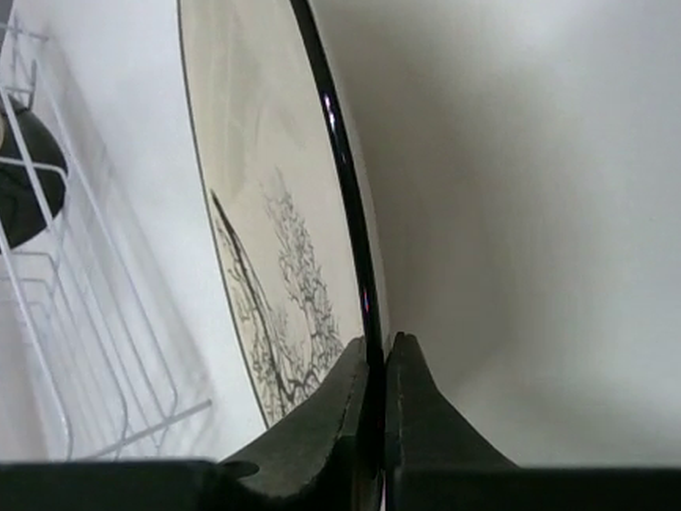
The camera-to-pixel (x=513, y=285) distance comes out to seventeen centimetres.
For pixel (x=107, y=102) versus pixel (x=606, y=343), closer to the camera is pixel (x=606, y=343).
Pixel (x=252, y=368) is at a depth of twenty-seven centimetres.
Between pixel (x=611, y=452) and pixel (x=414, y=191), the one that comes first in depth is pixel (x=611, y=452).
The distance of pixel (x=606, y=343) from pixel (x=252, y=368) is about sixteen centimetres.
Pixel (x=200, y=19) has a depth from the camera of twenty-two centimetres.
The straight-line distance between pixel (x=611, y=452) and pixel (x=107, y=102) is thirty-eight centimetres.
